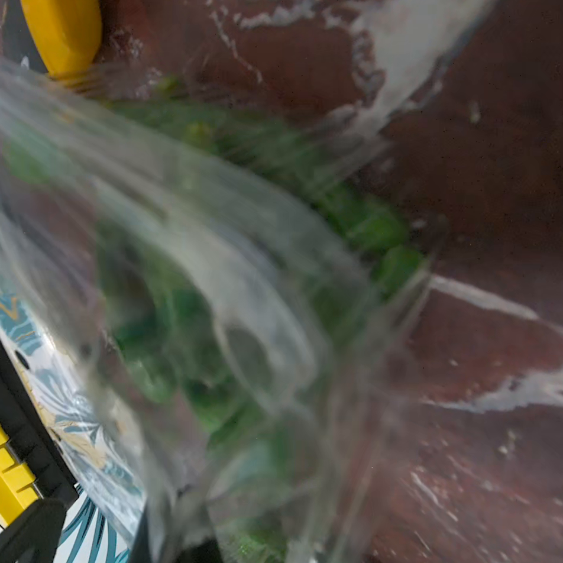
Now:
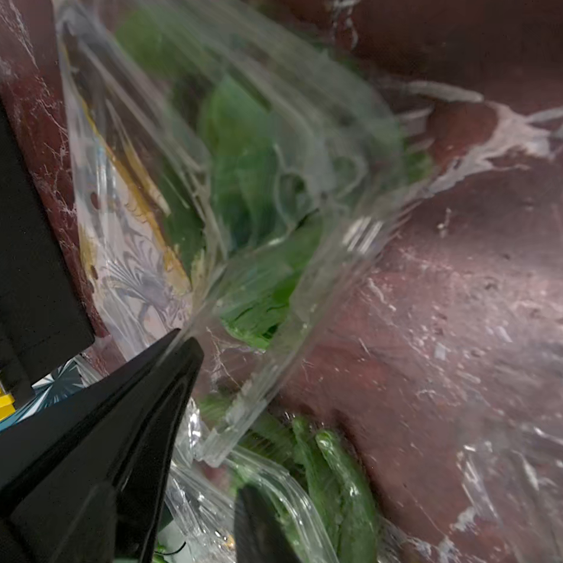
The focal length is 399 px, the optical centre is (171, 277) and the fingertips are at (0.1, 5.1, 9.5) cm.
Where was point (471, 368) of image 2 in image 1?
out of view
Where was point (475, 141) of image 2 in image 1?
[536, 365]
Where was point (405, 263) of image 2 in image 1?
[460, 474]
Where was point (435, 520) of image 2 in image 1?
out of view
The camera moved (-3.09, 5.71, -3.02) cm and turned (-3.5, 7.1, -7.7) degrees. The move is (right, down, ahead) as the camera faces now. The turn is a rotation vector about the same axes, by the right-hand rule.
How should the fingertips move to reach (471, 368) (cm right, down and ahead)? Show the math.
Match in image 1: out of view, so can't triangulate
Depth by eye ≈ 14.7 cm
Right of the camera ≈ 11.1 cm
Down from the camera ≈ 3.1 cm
Offset = (right, down, depth) - fingertips = (11.1, 3.1, 14.7) - (0.1, 5.1, 9.5) = (11.0, -2.0, 5.2) cm
If I closed now, would that point be between the fingertips? no
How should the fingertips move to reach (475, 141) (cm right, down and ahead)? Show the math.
Match in image 1: (536, 365)
Lens distortion: small
With the camera's turn undone = (536, 365) rotated by (3.5, -7.1, 7.7) degrees = (439, 373)
Shift in y = 373 - 141 = 232 px
Pixels from centre = 373 - 277 = 96 px
Depth = (focal length · move down - pixels from centre · move ahead) / shift = (399 · 5.71 - 96 · (-3.02)) / 232 = (2278.29 - (-289.92)) / 232 = 2568.21 / 232 = 11.1 cm
Right of the camera ≈ 8.5 cm
Down from the camera ≈ -3.5 cm
Offset = (right, down, depth) - fingertips = (8.5, -3.5, 11.1) - (0.1, 5.1, 9.5) = (8.4, -8.6, 1.6) cm
If I closed now, would that point be between the fingertips? no
